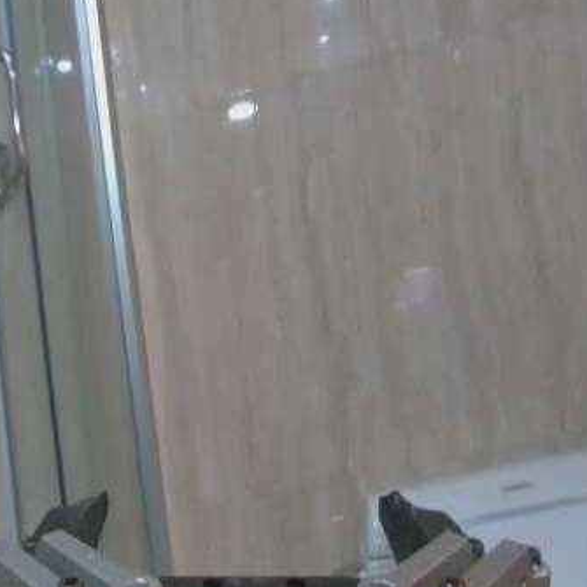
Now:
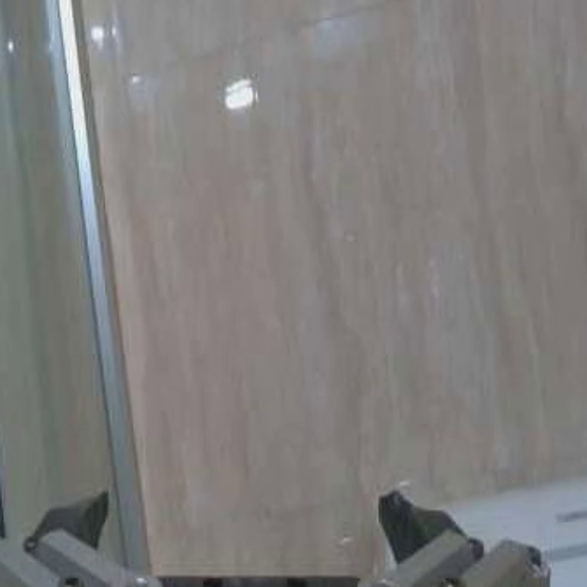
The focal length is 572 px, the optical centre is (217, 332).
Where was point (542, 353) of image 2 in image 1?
[500, 357]
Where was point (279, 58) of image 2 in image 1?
[280, 106]
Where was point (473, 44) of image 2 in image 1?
[444, 96]
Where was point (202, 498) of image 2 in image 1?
[214, 479]
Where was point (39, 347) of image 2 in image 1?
[83, 351]
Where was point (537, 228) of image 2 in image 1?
[497, 252]
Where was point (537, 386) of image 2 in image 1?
[496, 385]
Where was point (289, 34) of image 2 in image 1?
[289, 85]
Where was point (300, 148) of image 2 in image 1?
[297, 182]
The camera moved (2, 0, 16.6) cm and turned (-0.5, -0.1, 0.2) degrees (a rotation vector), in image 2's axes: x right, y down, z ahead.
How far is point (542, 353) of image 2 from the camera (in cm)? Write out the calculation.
In image 1: (500, 357)
Lens distortion: small
With the camera's turn undone = (500, 357) rotated by (0.5, 0.1, -0.2) degrees = (501, 351)
Disparity in x = 501 − 542 = -41 px
Pixels from centre = 501 − 217 = 284 px
Depth = (focal length × move right − pixels from centre × move ahead) ÷ disparity = (572 × 2 − 284 × 16.6) ÷ (-41) = (1144 − 4714.4) ÷ (-41) = -3570.4 ÷ (-41) = 87.1 cm
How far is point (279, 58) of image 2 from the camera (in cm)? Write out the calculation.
In image 1: (280, 106)
Lens distortion: small, but non-square pixels can throw off triangulation
Depth ≈ 95.0 cm
